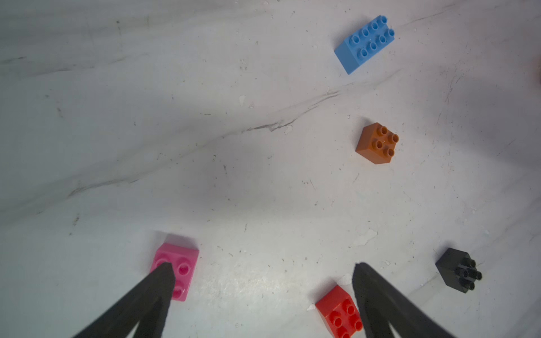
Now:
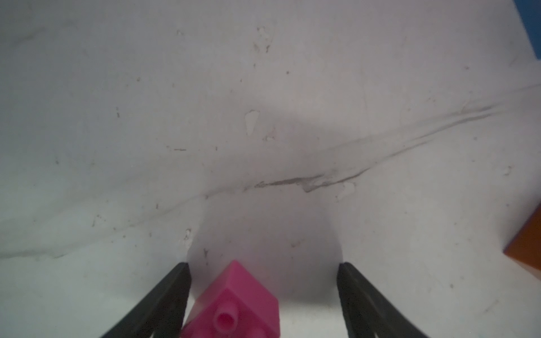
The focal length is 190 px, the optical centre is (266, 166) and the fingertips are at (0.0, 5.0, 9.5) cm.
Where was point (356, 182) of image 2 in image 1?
[292, 125]
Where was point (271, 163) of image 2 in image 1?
[254, 118]
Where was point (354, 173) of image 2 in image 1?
[290, 121]
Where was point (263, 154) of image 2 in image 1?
[249, 114]
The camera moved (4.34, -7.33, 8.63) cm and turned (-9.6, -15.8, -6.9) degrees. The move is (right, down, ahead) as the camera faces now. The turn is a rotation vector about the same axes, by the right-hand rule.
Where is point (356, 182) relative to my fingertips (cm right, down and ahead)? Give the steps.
In image 1: (292, 125)
Lens distortion: small, but non-square pixels can throw off triangulation
Depth ≈ 9.2 cm
Right of the camera = (x - centre x) × depth / focal length = (356 - 266) × 9.2 / 190 = 4.4 cm
Down from the camera = (y - centre y) × depth / focal length = (182 - 166) × 9.2 / 190 = 0.8 cm
Offset = (right, down, depth) - fingertips = (4.4, 0.8, 9.2) - (0.0, 5.0, 9.5) = (4.4, -4.2, -0.3) cm
Between the fingers? no
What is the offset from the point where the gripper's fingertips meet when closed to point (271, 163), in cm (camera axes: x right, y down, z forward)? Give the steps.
In image 1: (254, 118)
Lens distortion: small, but non-square pixels can throw off triangulation
Depth ≈ 9.1 cm
Right of the camera = (x - centre x) × depth / focal length = (271 - 266) × 9.1 / 190 = 0.2 cm
Down from the camera = (y - centre y) × depth / focal length = (163 - 166) × 9.1 / 190 = -0.1 cm
Offset = (right, down, depth) - fingertips = (0.2, -0.1, 9.1) - (0.0, 5.0, 9.5) = (0.2, -5.1, -0.4) cm
Between the fingers? no
